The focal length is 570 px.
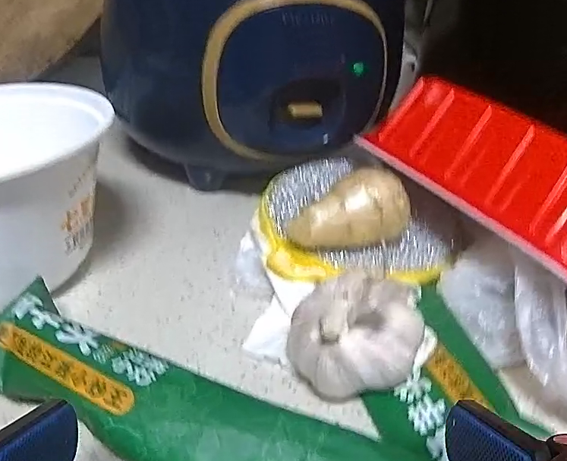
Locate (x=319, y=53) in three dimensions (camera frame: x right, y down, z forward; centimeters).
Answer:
(2.1, -10.1, 31.2)

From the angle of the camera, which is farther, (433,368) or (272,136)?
(272,136)

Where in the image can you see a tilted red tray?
[511,190]

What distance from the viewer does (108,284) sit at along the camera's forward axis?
277 mm

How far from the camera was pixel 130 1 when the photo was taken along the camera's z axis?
325 mm

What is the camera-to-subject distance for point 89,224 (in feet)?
0.882

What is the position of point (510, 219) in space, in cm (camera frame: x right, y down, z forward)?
(9.7, -0.6, 22.8)

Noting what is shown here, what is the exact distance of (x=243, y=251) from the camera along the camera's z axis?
29.6 centimetres

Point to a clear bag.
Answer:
(556,334)

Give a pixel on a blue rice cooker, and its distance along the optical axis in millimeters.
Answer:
(253, 23), 294 millimeters

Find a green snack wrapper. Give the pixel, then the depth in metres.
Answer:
(237, 456), 0.157 metres

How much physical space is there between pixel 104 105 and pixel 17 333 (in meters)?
0.127

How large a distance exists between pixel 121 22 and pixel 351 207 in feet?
0.654

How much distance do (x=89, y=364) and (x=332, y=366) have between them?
0.289 ft

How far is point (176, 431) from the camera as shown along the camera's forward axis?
0.531ft

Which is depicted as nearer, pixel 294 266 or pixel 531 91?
pixel 294 266

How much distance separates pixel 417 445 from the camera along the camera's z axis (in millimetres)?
189

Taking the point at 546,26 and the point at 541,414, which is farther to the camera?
the point at 546,26

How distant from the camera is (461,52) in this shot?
1.347ft

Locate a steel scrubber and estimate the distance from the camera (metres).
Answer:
[420,243], 0.273 metres

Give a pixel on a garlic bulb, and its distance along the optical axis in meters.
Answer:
[355, 338], 0.204 meters

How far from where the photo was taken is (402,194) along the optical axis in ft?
0.860

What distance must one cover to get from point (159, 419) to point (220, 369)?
6.8cm
